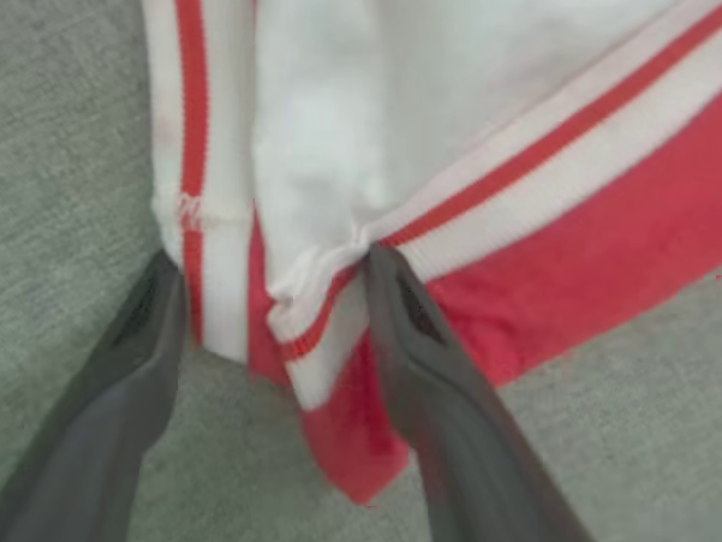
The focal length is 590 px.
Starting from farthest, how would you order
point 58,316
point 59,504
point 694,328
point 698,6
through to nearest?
1. point 694,328
2. point 698,6
3. point 58,316
4. point 59,504

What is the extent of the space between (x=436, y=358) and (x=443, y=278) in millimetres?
24

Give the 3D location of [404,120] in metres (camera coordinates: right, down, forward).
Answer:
(0.007, -0.024, 0.094)

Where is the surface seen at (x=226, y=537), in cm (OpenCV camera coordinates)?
(-2.4, 4.7, 10.4)

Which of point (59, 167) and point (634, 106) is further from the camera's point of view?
point (634, 106)

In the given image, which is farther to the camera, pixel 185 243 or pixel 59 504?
pixel 185 243

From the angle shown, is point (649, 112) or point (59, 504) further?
point (649, 112)

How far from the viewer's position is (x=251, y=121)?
8.7 centimetres

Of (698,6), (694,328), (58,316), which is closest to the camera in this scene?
(58,316)

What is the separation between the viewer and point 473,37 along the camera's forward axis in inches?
3.54

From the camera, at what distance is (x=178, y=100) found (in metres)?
0.08

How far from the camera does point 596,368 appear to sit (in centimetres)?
12.0

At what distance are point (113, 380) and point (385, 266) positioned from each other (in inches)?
1.77

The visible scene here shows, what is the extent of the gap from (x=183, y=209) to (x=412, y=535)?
0.08 meters

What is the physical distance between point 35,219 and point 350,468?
2.69 inches

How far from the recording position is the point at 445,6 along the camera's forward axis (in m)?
0.09

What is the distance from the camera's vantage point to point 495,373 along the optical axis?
0.368 feet

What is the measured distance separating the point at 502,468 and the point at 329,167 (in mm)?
48

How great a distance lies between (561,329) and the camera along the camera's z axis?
0.11 metres

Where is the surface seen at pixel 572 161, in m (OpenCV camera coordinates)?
(0.035, -0.019, 0.104)

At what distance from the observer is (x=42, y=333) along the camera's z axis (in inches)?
3.29

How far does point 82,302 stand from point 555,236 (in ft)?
0.26

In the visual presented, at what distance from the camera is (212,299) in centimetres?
9.2
